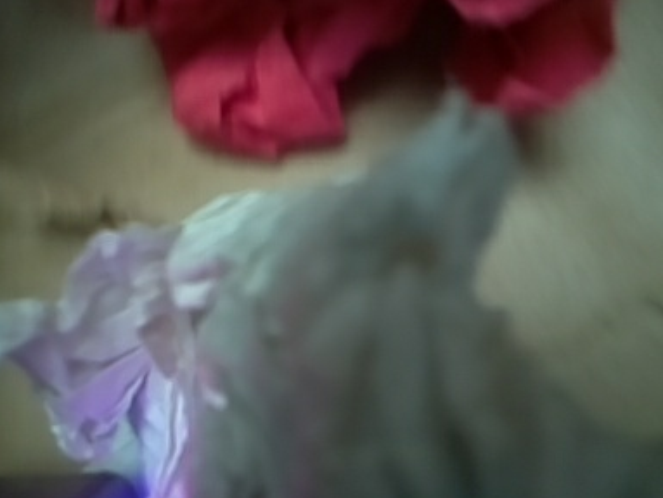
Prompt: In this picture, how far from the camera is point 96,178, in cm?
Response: Roughly 7.5cm.

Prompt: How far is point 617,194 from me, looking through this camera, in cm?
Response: About 7.7cm from the camera.

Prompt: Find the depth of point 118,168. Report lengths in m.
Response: Roughly 0.075m.

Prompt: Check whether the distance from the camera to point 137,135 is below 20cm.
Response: Yes

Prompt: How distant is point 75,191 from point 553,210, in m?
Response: Best guess: 0.062m.

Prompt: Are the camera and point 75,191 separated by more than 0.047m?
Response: Yes

